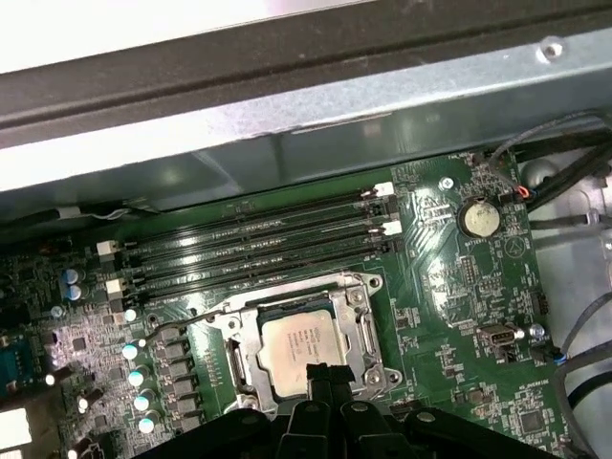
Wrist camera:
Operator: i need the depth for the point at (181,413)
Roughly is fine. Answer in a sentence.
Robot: In camera coordinates, the point at (181,413) has a depth of 21 centimetres.
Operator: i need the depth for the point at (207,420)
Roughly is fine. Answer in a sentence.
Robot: In camera coordinates, the point at (207,420) has a depth of 21 centimetres.
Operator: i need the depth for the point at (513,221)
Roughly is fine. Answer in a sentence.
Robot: In camera coordinates, the point at (513,221) has a depth of 22 centimetres.
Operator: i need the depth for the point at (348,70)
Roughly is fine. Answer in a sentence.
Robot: In camera coordinates, the point at (348,70) has a depth of 6 centimetres.
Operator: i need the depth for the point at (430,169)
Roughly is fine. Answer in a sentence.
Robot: In camera coordinates, the point at (430,169) has a depth of 22 centimetres.
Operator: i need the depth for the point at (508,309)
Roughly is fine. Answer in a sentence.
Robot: In camera coordinates, the point at (508,309) has a depth of 22 centimetres.
